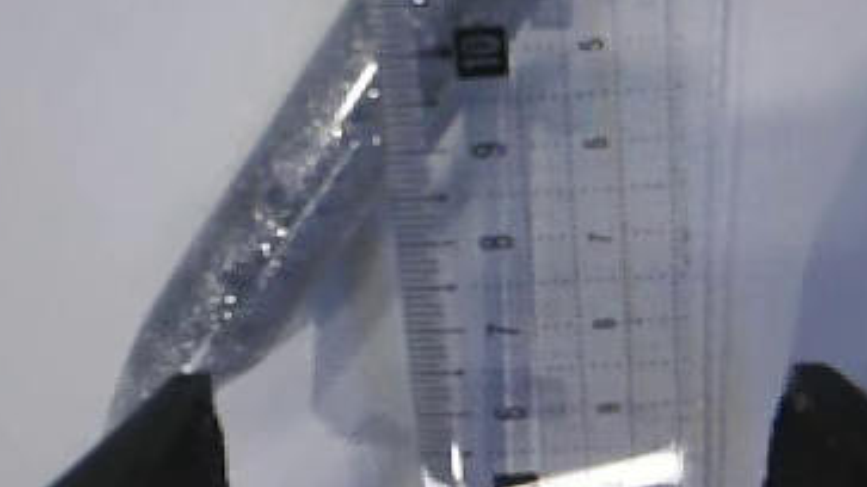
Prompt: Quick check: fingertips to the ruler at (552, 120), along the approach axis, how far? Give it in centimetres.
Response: 1.2 centimeters

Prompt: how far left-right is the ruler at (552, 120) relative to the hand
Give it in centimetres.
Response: right 0.7 centimeters

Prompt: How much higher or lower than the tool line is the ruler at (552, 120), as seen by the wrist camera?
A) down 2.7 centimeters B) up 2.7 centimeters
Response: B

